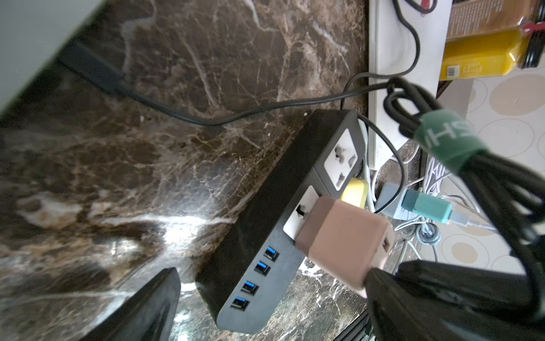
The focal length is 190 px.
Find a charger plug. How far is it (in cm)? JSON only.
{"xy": [345, 237], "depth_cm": 11.0}
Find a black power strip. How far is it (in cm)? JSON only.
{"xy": [247, 275], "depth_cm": 10.9}
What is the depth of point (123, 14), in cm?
7.5
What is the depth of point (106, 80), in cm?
7.0
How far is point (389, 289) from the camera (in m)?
0.077
